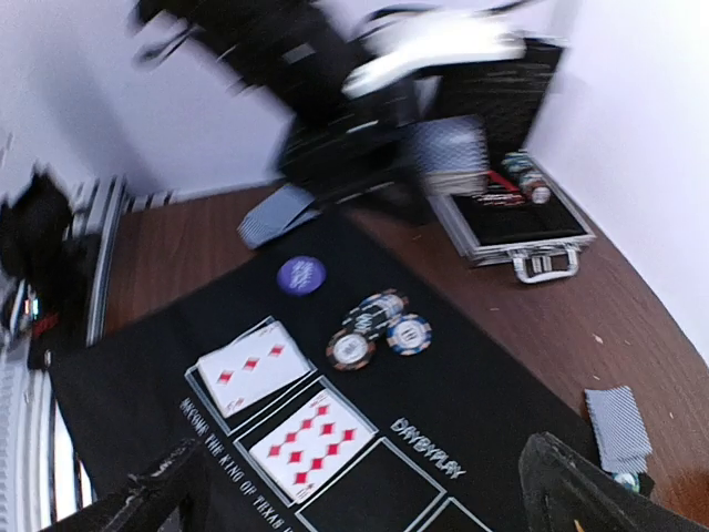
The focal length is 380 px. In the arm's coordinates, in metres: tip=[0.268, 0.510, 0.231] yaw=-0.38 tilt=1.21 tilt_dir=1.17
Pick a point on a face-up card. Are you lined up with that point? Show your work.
Face-up card: at (308, 448)
Going straight down, the gripper lands at: (352, 530)
Gap right in the picture ≈ -0.036 m
Gap up in the picture ≈ 0.066 m
Picture right, in the arm's axes = (cos(yaw), sin(yaw)) = (cos(-0.38), sin(-0.38)) = (0.929, -0.371)
Picture up, in the arm's axes = (-sin(yaw), cos(yaw)) = (0.371, 0.929)
Move = gap right * picture right + gap up * picture up = -0.036 * (0.929, -0.371) + 0.066 * (0.371, 0.929) = (-0.009, 0.075) m
Goal = tip + move = (0.268, 0.510) + (-0.009, 0.075) = (0.259, 0.585) m
Length of the move = sqrt((-0.009)^2 + 0.075^2) = 0.076 m
Lined up (within 0.02 m)? 0.076 >= 0.02, so no
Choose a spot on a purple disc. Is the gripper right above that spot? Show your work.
Purple disc: at (301, 276)
Going straight down, the gripper lands at: (352, 530)
Gap right in the picture ≈ -0.055 m
Gap up in the picture ≈ 0.243 m
Picture right, in the arm's axes = (cos(yaw), sin(yaw)) = (cos(-0.38), sin(-0.38)) = (0.929, -0.371)
Picture up, in the arm's axes = (-sin(yaw), cos(yaw)) = (0.371, 0.929)
Move = gap right * picture right + gap up * picture up = -0.055 * (0.929, -0.371) + 0.243 * (0.371, 0.929) = (0.039, 0.246) m
Goal = tip + move = (0.268, 0.510) + (0.039, 0.246) = (0.307, 0.756) m
Length of the move = sqrt(0.039^2 + 0.246^2) = 0.249 m
Lined up (within 0.02 m)? 0.249 >= 0.02, so no
